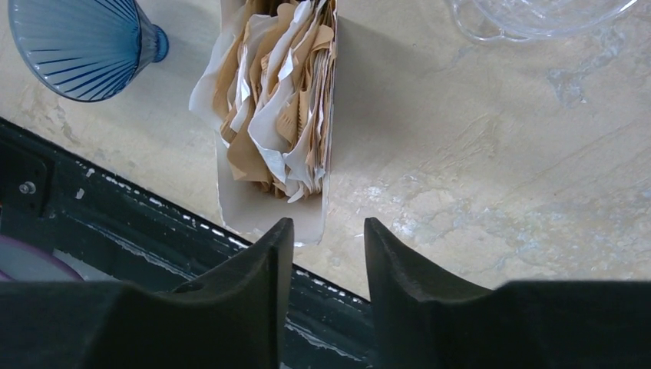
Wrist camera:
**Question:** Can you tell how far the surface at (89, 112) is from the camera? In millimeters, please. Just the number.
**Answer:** 321

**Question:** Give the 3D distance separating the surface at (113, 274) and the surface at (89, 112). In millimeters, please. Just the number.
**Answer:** 173

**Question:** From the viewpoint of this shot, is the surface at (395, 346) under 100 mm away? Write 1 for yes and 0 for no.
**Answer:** 1

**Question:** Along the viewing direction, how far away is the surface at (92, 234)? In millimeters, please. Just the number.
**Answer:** 354

